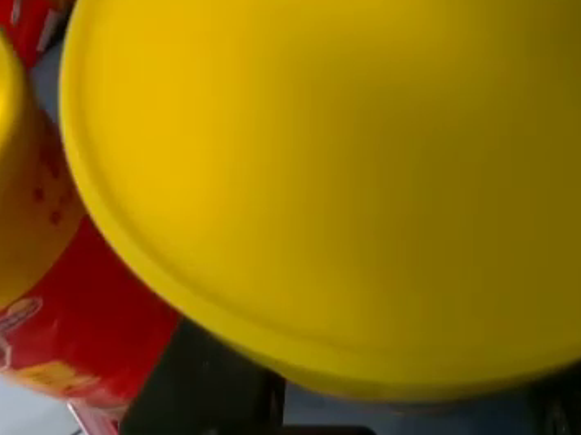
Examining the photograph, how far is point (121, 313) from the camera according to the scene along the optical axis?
15.9 cm

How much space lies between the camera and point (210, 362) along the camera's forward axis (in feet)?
0.272

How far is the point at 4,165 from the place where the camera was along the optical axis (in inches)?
4.06

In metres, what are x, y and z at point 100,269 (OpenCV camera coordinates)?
(-0.048, 0.013, 0.144)

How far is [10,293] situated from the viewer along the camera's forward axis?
123mm

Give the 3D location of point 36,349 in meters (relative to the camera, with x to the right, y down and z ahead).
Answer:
(-0.063, 0.033, 0.144)

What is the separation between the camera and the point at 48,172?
0.117 metres

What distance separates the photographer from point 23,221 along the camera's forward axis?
0.375 ft

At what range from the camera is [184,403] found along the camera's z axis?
3.07 inches

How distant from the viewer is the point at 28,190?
4.43 inches

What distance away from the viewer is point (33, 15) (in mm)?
395

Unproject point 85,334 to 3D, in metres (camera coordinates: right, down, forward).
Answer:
(-0.054, 0.031, 0.152)
